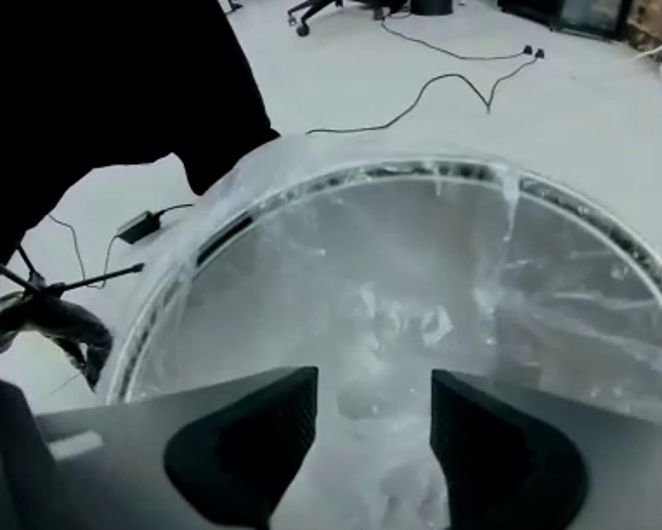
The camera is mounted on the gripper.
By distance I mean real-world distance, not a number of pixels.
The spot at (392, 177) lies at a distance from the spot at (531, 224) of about 0.07 m.
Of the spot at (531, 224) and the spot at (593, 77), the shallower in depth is the spot at (531, 224).
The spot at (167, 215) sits 0.65 m from the camera.
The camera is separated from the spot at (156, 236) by 0.63 m.
